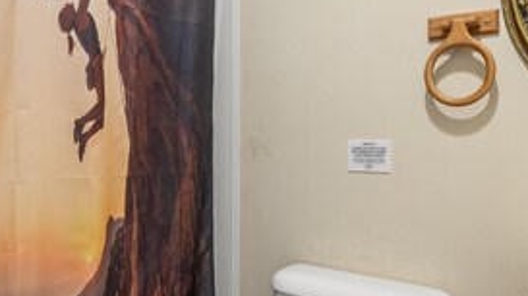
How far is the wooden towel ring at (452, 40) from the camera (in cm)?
146.3
